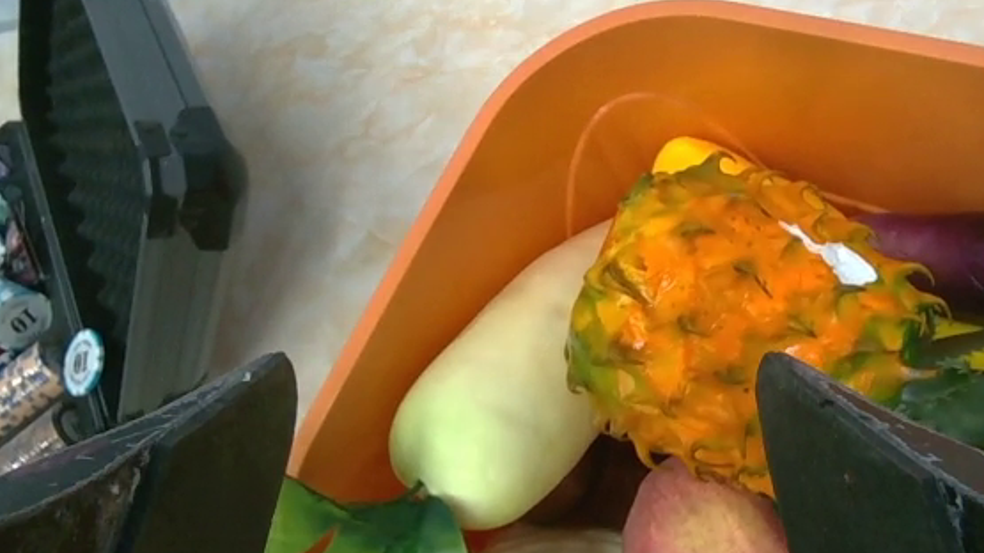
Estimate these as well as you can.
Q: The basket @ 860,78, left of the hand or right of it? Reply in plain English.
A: With the gripper as reference, the basket @ 860,78 sits to the right.
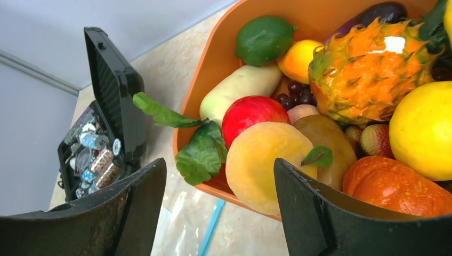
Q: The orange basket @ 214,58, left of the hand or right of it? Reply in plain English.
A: With the gripper as reference, the orange basket @ 214,58 sits to the left.
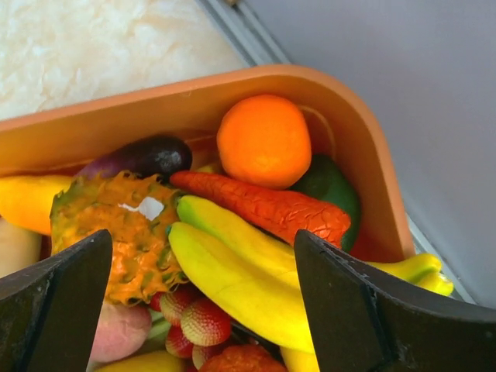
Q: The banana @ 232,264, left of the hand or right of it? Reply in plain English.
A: With the gripper as reference, the banana @ 232,264 sits to the right.
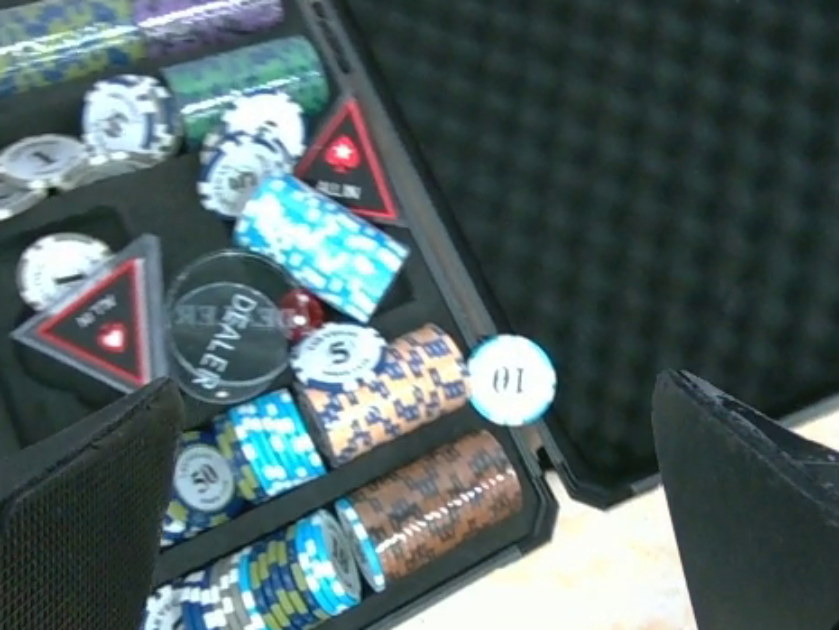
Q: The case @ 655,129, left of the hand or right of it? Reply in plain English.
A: With the gripper as reference, the case @ 655,129 sits to the right.
